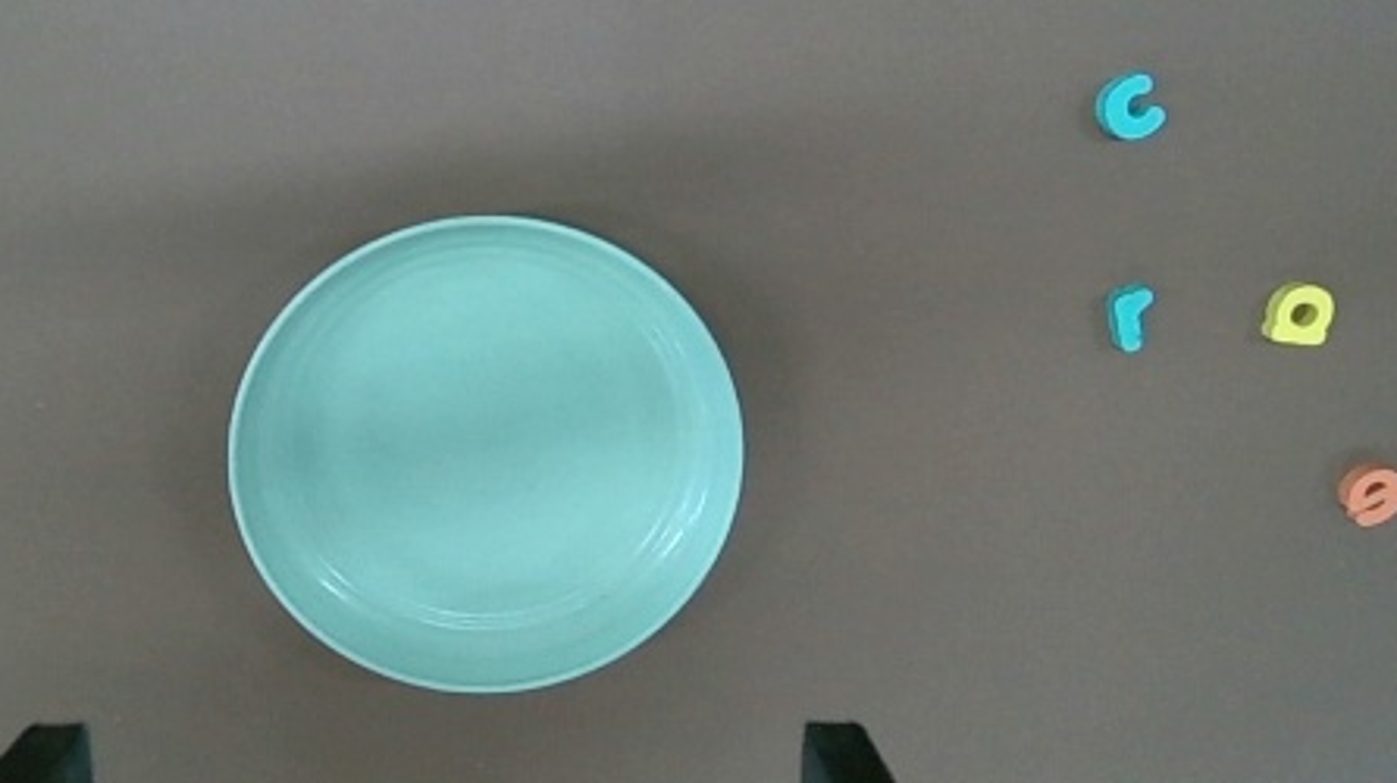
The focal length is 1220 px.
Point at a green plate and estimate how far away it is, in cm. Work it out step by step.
Location: (487, 421)
Edge pixels: (230, 454), (740, 454)
Size in pixels = 740 - 230 = 510 px
Physical size: about 19.5 cm
Depth = focal length * physical size / size in pixels = 1220 * 19.5 / 510 = 46.6 cm
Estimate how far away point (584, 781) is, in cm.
53.2
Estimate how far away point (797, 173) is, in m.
0.469
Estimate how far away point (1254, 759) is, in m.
0.553
